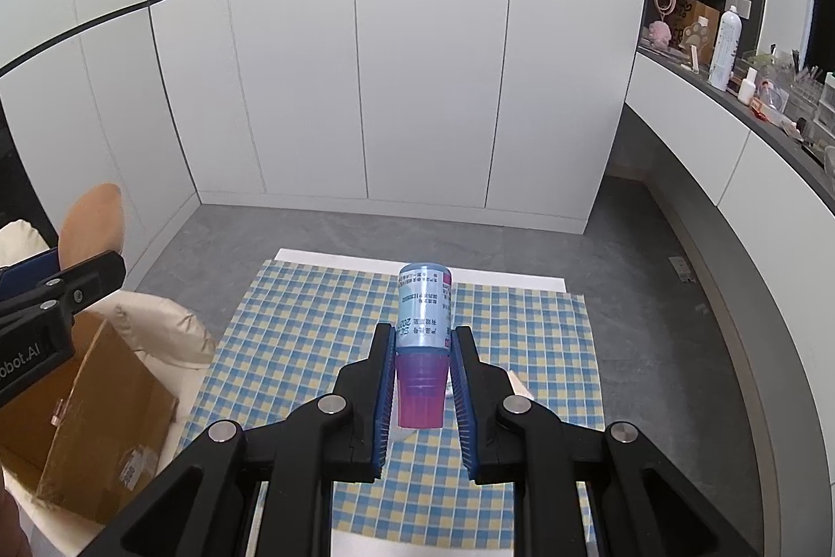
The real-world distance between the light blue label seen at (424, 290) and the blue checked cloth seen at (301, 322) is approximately 480 millimeters.
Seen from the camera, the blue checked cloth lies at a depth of 549 millimeters.
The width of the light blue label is 17 millimeters.
